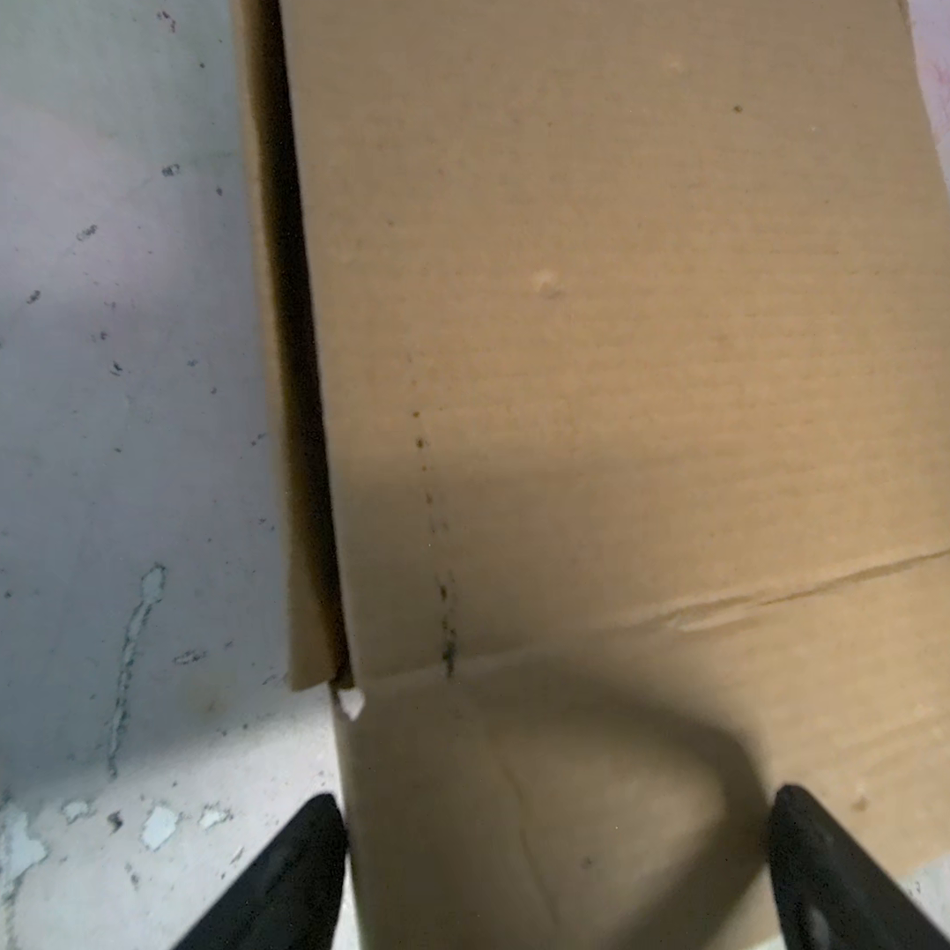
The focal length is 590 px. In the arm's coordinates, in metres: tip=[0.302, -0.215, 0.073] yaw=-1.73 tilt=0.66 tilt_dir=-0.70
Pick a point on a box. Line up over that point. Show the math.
Box: at (672, 572)
Going straight down, the gripper lands at: (547, 818)
Gap right in the picture ≈ 0.016 m
Gap up in the picture ≈ 0.036 m
Picture right, in the arm's axes = (cos(yaw), sin(yaw)) = (cos(-1.73), sin(-1.73)) = (-0.159, -0.987)
Picture up, in the arm's axes = (-sin(yaw), cos(yaw)) = (0.987, -0.159)
Move = gap right × picture right + gap up × picture up = 0.016 × (-0.159, -0.987) + 0.036 × (0.987, -0.159) = (0.033, -0.022) m
Goal = tip + move = (0.302, -0.215) + (0.033, -0.022) = (0.335, -0.237) m
Distance to move = √(0.033² + (-0.022)²) = 0.040 m
Already lined up (within 0.02 m)? 0.040 ≥ 0.02, so no
